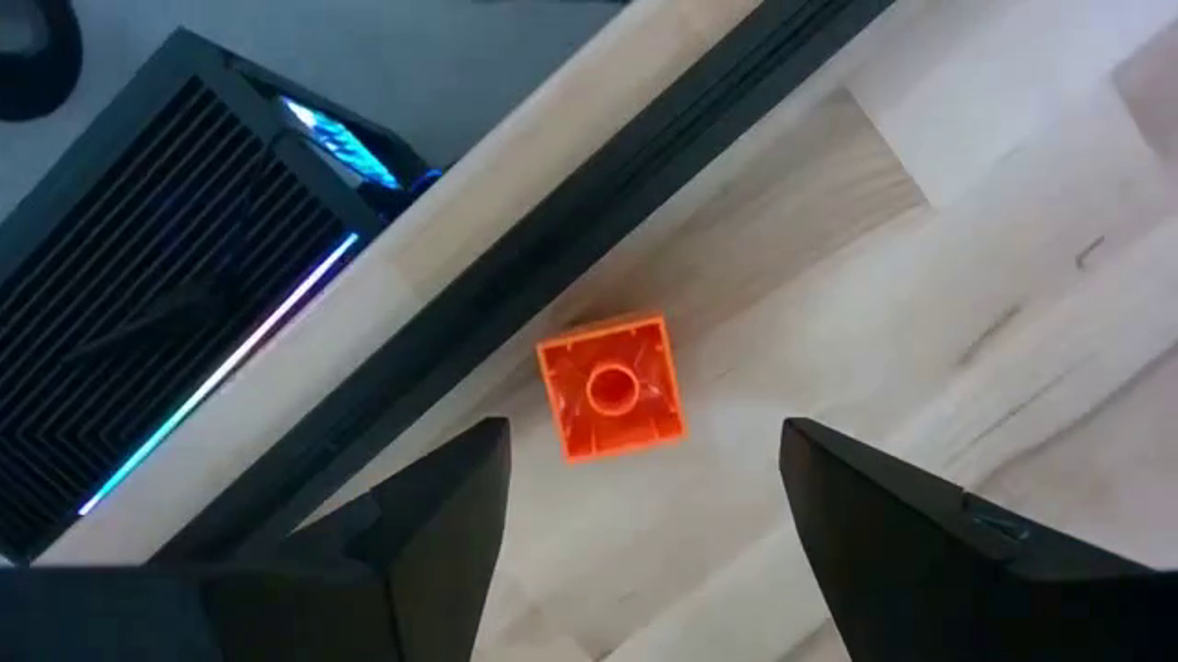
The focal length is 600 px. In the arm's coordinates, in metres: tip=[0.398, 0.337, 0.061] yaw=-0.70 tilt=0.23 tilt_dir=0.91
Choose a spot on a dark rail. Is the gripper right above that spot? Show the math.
Dark rail: pixel (551, 219)
Going straight down, the gripper lands at: (637, 394)
Offset right in the image ≈ -0.022 m
Offset up in the image ≈ 0.043 m
Image right, in the arm's axes = (cos(yaw), sin(yaw)) = (cos(-0.70), sin(-0.70)) = (0.765, -0.644)
Image up, in the arm's axes = (-sin(yaw), cos(yaw)) = (0.644, 0.765)
Move = offset right × image right + offset up × image up = -0.022 × (0.765, -0.644) + 0.043 × (0.644, 0.765) = (0.011, 0.047) m
New position = tip + move = (0.398, 0.337) + (0.011, 0.047) = (0.409, 0.384) m
Distance to move = √(0.011² + 0.047²) = 0.048 m
Lined up (within 0.02 m)? 0.048 ≥ 0.02, so no
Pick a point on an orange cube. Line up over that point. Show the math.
Orange cube: pixel (612, 385)
Going straight down, the gripper lands at: (637, 394)
Offset right in the image ≈ -0.007 m
Offset up in the image ≈ 0.002 m
Image right, in the arm's axes = (cos(yaw), sin(yaw)) = (cos(-0.70), sin(-0.70)) = (0.765, -0.644)
Image up, in the arm's axes = (-sin(yaw), cos(yaw)) = (0.644, 0.765)
Move = offset right × image right + offset up × image up = -0.007 × (0.765, -0.644) + 0.002 × (0.644, 0.765) = (-0.004, 0.006) m
New position = tip + move = (0.398, 0.337) + (-0.004, 0.006) = (0.394, 0.343) m
Distance to move = √((-0.004)² + 0.006²) = 0.007 m
Lined up before moving (within 0.02 m)? 0.007 < 0.02, so yes
